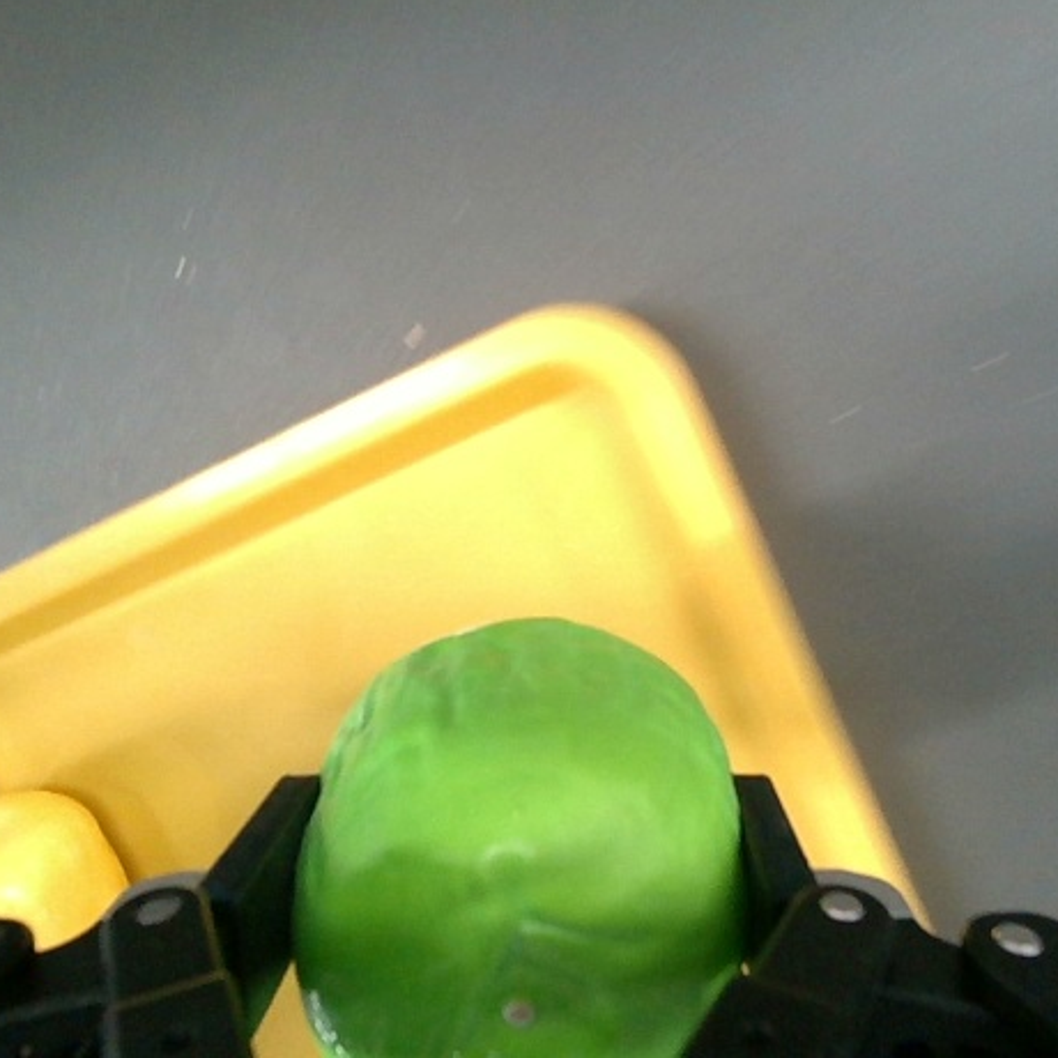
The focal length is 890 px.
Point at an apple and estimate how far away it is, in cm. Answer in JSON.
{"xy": [514, 840], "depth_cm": 11.4}
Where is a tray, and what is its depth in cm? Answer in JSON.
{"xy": [399, 484], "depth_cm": 29.0}
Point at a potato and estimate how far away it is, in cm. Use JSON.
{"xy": [8, 863], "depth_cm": 28.6}
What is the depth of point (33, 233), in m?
0.296
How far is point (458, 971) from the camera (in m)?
0.112
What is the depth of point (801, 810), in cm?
26.9
